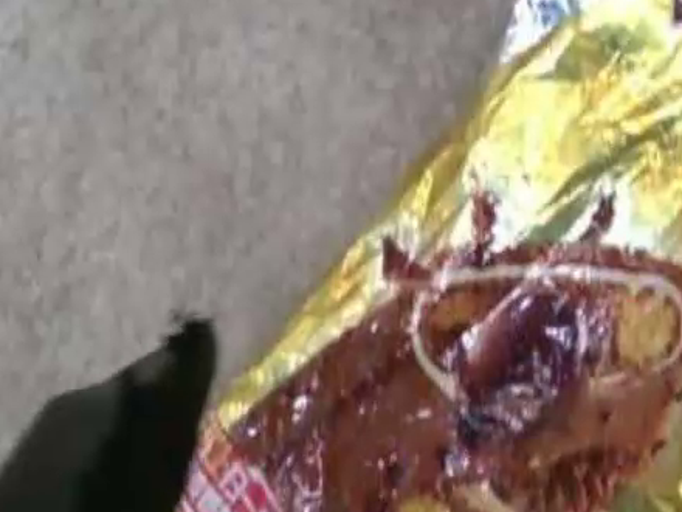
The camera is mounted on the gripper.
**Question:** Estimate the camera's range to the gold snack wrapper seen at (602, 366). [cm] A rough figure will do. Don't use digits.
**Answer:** Eleven centimetres.

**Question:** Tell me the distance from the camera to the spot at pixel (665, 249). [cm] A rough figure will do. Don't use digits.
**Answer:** Eleven centimetres.

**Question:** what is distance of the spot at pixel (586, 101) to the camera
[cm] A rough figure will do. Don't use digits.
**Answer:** Twelve centimetres.

